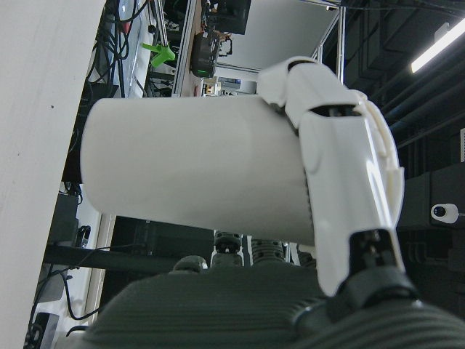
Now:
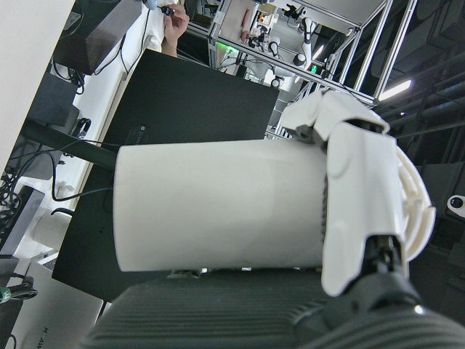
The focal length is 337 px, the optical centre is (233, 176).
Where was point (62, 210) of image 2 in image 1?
[77, 328]
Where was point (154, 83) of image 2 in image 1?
hidden
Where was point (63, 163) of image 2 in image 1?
[71, 277]
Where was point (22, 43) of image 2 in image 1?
[39, 173]
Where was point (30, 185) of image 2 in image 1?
[44, 310]
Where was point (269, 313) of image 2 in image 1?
on the gripper
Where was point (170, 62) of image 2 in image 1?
hidden
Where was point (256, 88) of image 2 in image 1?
hidden
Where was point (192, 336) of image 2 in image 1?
on the gripper
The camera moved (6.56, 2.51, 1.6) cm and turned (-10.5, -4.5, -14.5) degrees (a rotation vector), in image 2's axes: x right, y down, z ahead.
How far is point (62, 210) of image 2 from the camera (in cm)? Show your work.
Match in image 1: (77, 328)
Lens distortion: small
Without the rotation = (77, 328) rotated by (10.5, 4.5, 14.5) degrees = (92, 219)
Parallax in x = 92 - 62 = 30 px
Pixels from centre = 92 - 233 = -141 px
Depth = (focal length · move right - pixels from centre · move ahead) / parallax = (337 · 6.56 - (-141) · 1.6) / 30 = (2210.72 - (-225.6)) / 30 = 2436.32 / 30 = 81.2 cm
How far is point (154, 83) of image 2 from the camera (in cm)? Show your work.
Match in image 1: hidden, so can't triangulate
Estimated depth ≈ 73.5 cm
